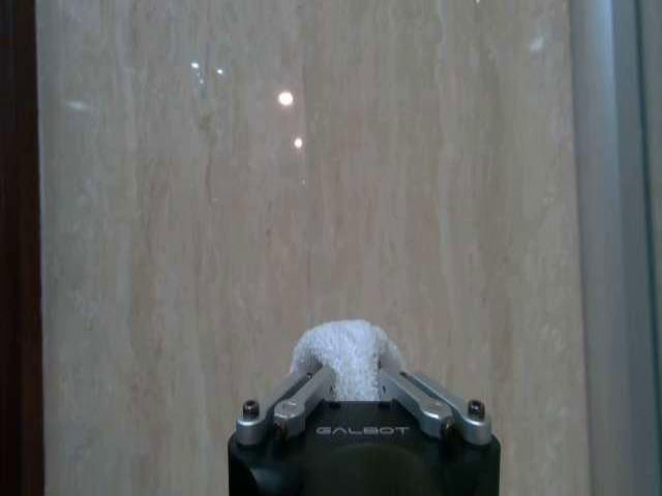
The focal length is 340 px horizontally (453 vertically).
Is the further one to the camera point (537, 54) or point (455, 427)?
point (537, 54)

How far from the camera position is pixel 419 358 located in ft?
0.975

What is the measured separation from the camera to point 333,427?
0.128 m

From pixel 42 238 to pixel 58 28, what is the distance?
5.54 inches

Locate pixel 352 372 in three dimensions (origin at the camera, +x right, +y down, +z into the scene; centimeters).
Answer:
(0.9, 4.5, 16.6)

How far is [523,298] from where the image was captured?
0.989 ft

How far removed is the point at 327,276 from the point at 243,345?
0.086 metres

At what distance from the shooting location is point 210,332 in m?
0.294

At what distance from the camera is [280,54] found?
303 millimetres

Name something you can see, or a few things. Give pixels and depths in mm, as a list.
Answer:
- towel [345, 355]: 172 mm

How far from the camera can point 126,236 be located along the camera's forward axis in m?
0.296

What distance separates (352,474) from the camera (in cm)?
10.5

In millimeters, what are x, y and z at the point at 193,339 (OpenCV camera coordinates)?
(-123, 57, 294)

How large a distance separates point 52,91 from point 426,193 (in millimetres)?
340

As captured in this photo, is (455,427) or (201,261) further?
(201,261)

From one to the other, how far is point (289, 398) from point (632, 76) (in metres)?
0.336

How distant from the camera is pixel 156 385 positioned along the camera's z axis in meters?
0.292
